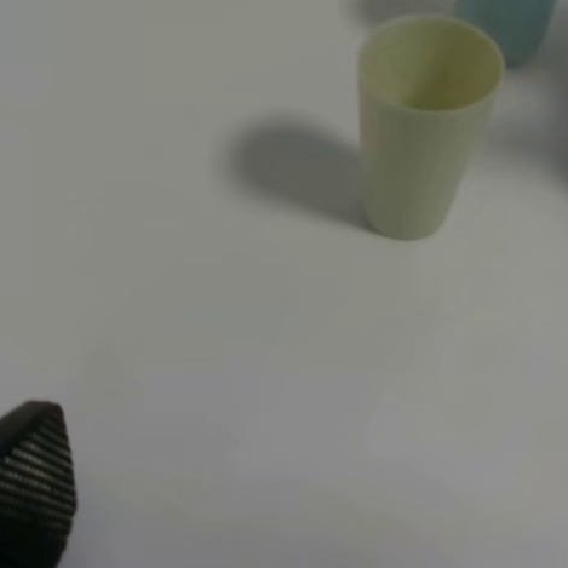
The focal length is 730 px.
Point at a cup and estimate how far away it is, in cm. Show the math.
Location: (429, 70)
Opposite edges: (431, 16), (431, 233)
Span in the image = 233 - 16 = 217 px
Physical span ≈ 10.5 cm
Distance = focal length × physical span / span in the image = 730 × 10.5 / 217 = 35.3 cm
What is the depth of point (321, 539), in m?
0.278
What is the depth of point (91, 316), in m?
0.340
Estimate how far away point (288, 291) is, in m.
0.351
